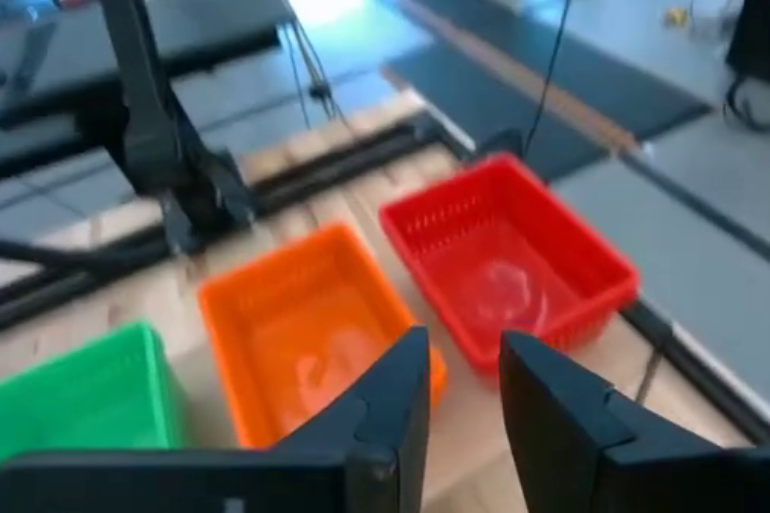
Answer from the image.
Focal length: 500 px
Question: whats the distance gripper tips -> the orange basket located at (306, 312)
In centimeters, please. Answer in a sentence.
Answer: The orange basket located at (306, 312) lies roughly 29.5 centimeters from the fingertips.

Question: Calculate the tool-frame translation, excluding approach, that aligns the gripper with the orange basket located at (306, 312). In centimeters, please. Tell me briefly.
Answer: Shift 10.1 centimeters left and 11.8 centimeters down.

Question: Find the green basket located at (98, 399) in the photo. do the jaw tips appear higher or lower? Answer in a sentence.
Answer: In the photo, the jaw tips appear higher than the green basket located at (98, 399).

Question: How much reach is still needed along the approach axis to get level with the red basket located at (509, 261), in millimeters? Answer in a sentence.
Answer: The remaining forward travel before the fingers are even with the red basket located at (509, 261) is 278 millimeters.

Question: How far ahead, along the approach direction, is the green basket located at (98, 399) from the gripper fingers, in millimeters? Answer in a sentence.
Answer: Along the gripper's pointing direction, the green basket located at (98, 399) lies ahead of the fingertips by 186 millimeters.

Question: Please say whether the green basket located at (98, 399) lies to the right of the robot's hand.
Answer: Nope.

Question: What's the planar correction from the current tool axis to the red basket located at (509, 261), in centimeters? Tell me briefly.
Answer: Go 6.0 centimeters right and 8.7 centimeters down.

